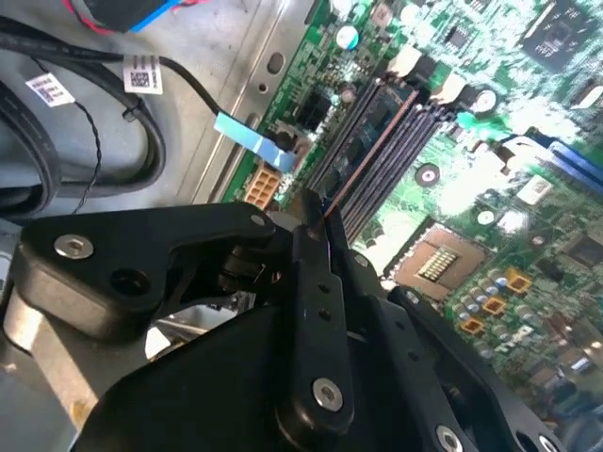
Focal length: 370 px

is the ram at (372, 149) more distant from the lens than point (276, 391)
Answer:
Yes
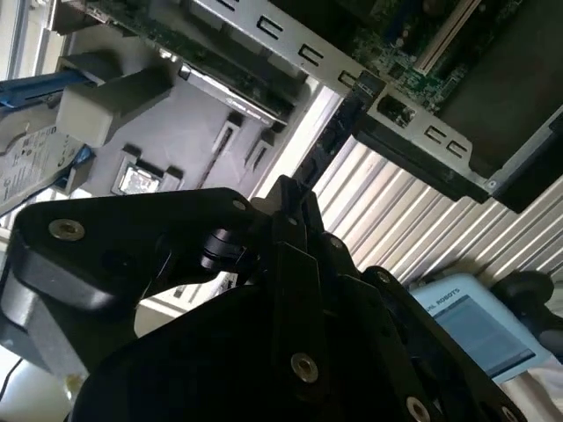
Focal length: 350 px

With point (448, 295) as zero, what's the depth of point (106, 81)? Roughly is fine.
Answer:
-0.12 m
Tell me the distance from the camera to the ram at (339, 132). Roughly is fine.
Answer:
0.14 m
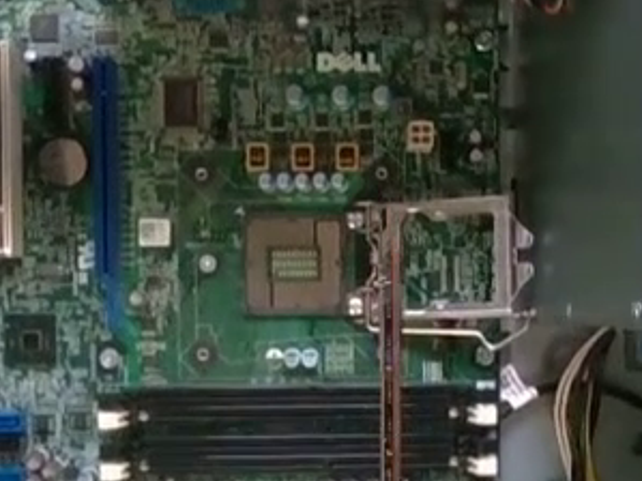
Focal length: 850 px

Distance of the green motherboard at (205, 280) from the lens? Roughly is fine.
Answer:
0.36 m
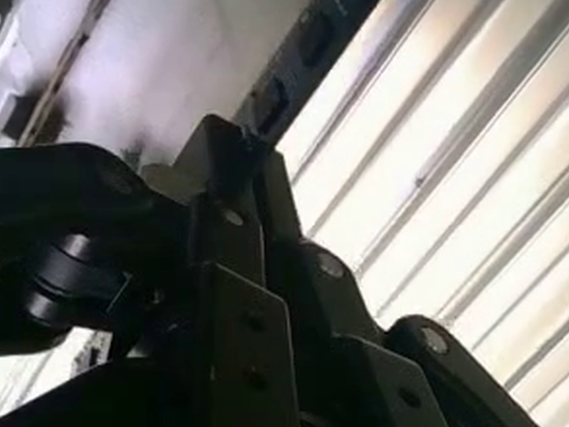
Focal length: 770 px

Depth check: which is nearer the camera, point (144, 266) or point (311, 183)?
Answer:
Point (144, 266)
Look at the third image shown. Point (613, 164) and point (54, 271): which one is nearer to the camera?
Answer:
Point (613, 164)
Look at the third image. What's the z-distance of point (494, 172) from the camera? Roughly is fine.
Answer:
0.36 m
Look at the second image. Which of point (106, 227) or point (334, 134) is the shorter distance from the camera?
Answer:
Point (106, 227)
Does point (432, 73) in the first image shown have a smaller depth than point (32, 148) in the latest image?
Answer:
No
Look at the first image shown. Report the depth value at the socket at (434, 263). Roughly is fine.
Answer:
0.20 m
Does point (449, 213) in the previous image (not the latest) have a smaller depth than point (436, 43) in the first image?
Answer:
No
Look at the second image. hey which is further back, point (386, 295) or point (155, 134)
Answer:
Point (155, 134)
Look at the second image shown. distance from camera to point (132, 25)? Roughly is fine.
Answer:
0.24 m
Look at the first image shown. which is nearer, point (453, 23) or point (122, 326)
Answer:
Point (122, 326)
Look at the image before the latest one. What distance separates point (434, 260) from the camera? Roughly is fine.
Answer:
0.36 m
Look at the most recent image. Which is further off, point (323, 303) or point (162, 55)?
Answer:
Point (162, 55)
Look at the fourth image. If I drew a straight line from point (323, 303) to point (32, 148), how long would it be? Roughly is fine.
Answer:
0.05 m
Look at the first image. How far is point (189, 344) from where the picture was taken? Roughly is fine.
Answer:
0.07 m
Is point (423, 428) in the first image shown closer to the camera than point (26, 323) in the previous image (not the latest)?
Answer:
Yes
